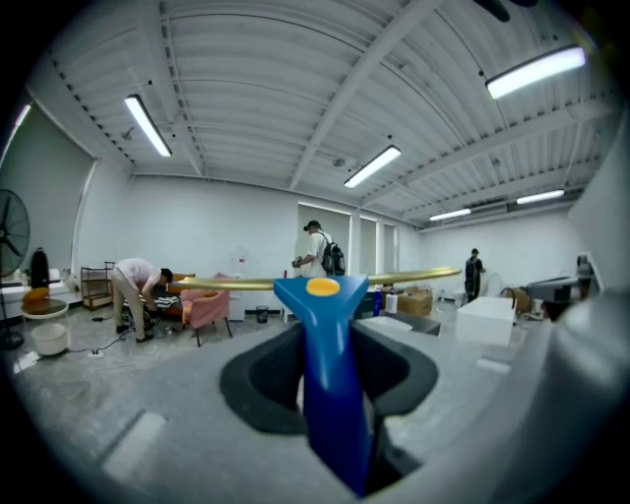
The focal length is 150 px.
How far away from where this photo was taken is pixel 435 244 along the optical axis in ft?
14.506

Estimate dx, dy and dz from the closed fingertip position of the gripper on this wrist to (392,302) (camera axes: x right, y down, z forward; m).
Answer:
(0.528, 0.350, 0.929)

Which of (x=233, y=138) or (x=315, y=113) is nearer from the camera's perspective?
(x=315, y=113)

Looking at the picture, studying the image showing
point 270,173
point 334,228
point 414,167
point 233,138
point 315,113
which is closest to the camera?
point 315,113

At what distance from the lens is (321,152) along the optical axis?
2050 millimetres

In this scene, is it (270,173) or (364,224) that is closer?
(270,173)

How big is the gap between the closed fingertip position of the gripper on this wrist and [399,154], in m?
2.095

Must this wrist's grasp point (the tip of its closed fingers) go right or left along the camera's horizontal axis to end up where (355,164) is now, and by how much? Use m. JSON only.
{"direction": "right", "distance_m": 0.488}

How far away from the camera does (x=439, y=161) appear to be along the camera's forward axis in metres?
1.774

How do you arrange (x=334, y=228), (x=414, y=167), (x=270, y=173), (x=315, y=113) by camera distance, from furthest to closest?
(x=334, y=228) > (x=270, y=173) > (x=414, y=167) > (x=315, y=113)

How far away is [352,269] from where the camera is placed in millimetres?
3722

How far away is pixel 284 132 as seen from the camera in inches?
64.89

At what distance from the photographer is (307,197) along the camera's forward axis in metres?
3.346

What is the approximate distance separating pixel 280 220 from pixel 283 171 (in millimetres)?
993

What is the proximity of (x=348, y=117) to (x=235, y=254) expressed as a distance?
8.646 ft

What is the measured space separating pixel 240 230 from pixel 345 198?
96.35 inches

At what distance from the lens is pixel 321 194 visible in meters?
3.219

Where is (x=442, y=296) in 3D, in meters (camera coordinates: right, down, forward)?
(3.854, 1.502, 3.881)

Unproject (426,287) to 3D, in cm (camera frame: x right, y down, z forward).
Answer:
(236.7, 86.0, 290.8)

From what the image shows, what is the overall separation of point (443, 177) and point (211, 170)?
176.51 inches

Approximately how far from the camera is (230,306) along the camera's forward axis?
2.189 meters

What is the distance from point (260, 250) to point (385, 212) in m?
3.435

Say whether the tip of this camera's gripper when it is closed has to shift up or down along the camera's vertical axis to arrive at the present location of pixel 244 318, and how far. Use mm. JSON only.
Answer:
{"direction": "down", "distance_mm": 1139}

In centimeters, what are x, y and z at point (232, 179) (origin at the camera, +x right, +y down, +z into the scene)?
(-173.1, -137.0, 247.7)

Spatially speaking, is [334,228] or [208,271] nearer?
[208,271]

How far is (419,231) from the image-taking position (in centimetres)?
472.7

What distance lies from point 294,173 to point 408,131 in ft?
6.245
